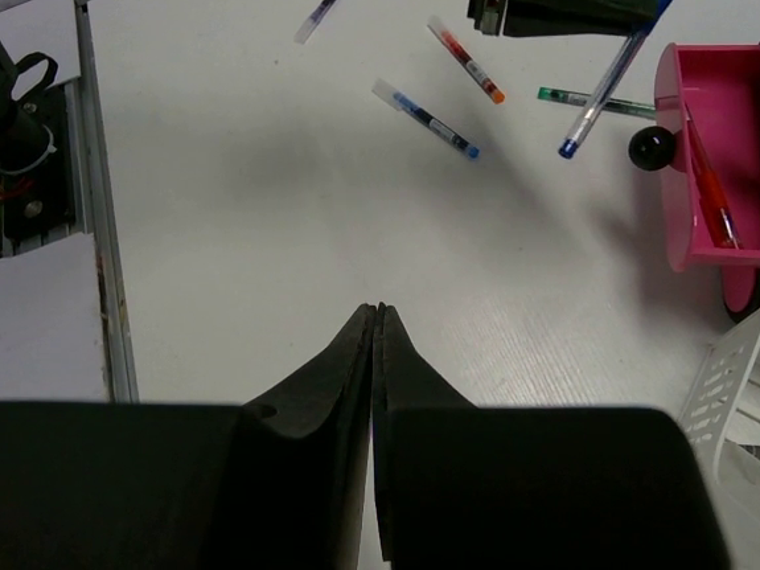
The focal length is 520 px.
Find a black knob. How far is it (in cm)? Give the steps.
Pixel: (650, 147)
Opposite edges: (648, 127), (656, 170)
Span in pixels = √((656 - 648)² + (170 - 127)²) = 44 px
Physical span ≈ 3.0 cm
Depth = focal length · physical span / span in pixels = 520 · 3.0 / 44 = 35.5 cm
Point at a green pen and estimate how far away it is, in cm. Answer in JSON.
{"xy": [629, 107], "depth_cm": 48.1}
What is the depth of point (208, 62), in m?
0.600
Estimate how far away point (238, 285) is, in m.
0.463
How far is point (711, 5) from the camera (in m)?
0.528
